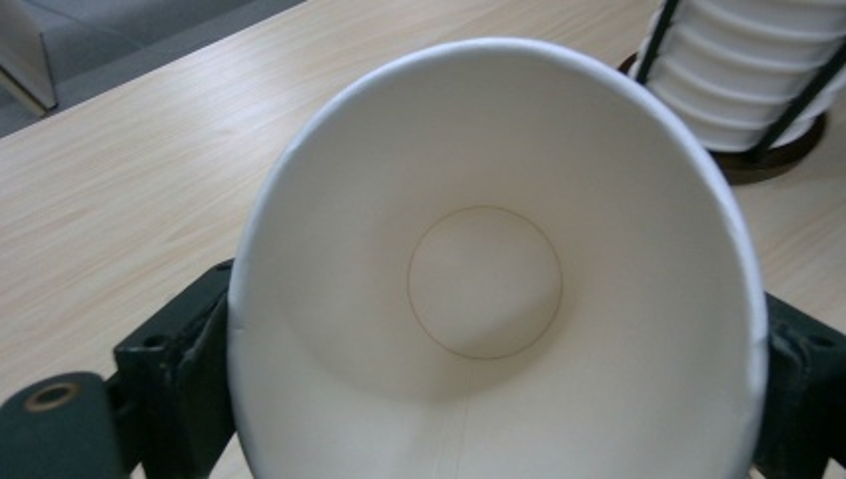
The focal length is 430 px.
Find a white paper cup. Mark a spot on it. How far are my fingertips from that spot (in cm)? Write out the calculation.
Where the fingertips would meet: at (462, 264), depth ≈ 11.2 cm
White paper cup: at (489, 290), depth ≈ 12.2 cm
Ahead = object depth - fingertip depth = 12.2 - 11.2 = 1.0 cm
Right of the fingertips ≈ 0.9 cm
Down from the fingertips ≈ 0.8 cm
Straight-line distance = sqrt(ahead^2 + right^2 + down^2) = sqrt(1.0^2 + 0.9^2 + 0.8^2) = 1.6 cm
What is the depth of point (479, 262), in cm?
12.0
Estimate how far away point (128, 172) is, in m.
0.27
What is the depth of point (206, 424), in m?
0.07
